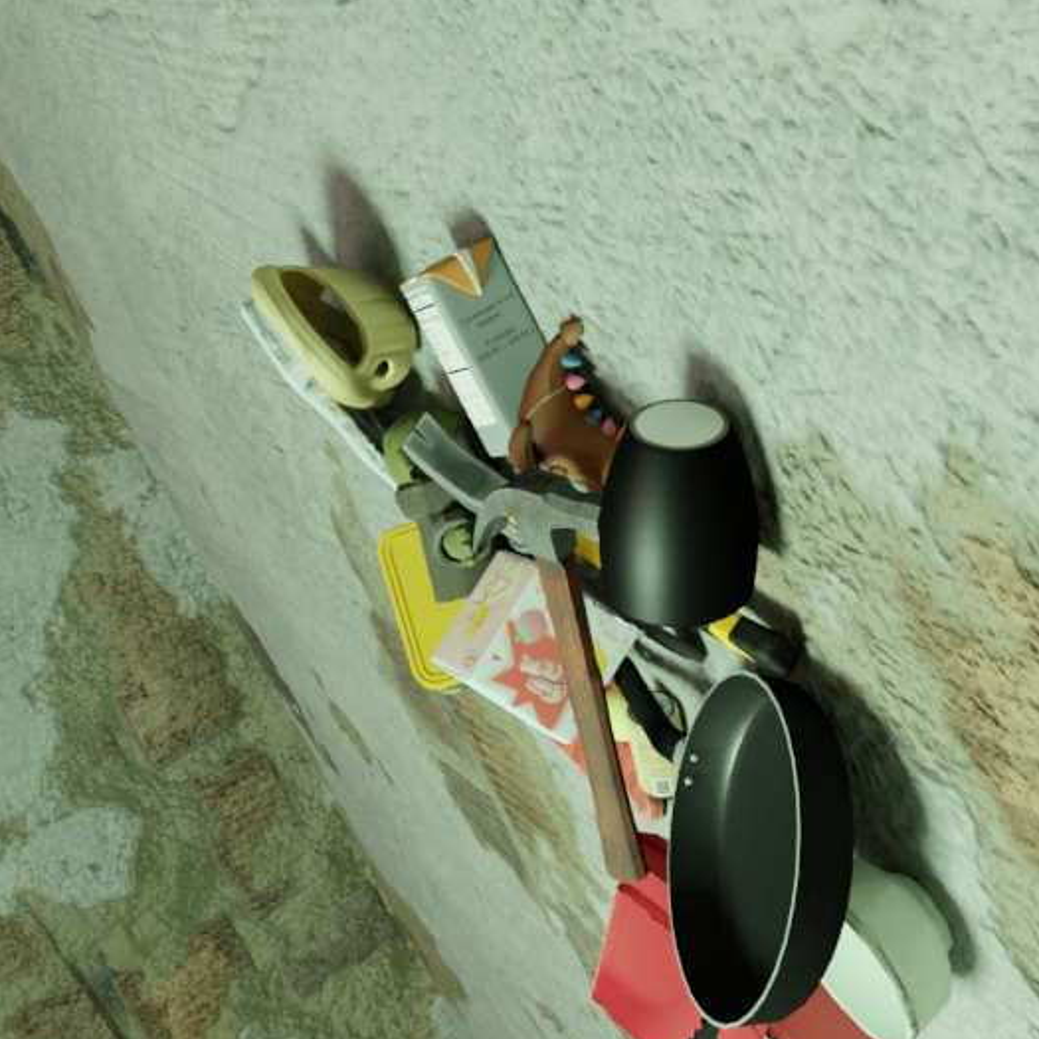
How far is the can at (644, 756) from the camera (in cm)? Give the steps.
Opposite edges: (635, 722), (667, 799)
Real span across the view ≈ 5.9 cm
Apparent span = √((667 − 635)² + (799 − 722)²) = 83 px
Focal length ≈ 1820 px
Distance = focal length × real span ÷ apparent span = 1820 × 5.9 ÷ 83 = 129.4 cm
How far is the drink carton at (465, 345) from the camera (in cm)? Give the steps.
Opposite edges: (414, 275), (506, 454)
Real span across the view ≈ 12.5 cm
Apparent span = √((506 − 414)² + (454 − 275)²) = 201 px
Distance = focal length × real span ÷ apparent span = 1820 × 12.5 ÷ 201 = 113.2 cm
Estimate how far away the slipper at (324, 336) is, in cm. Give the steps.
Opposite edges: (269, 265), (381, 406)
Real span across the view ≈ 13.2 cm
Apparent span = √((381 − 269)² + (406 − 265)²) = 180 px
Distance = focal length × real span ÷ apparent span = 1820 × 13.2 ÷ 180 = 133.5 cm
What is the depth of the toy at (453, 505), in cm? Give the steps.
Opposite edges: (397, 418), (465, 595)
Real span across the view ≈ 13.8 cm
Apparent span = √((465 − 397)² + (595 − 418)²) = 190 px
Distance = focal length × real span ÷ apparent span = 1820 × 13.8 ÷ 190 = 132.2 cm
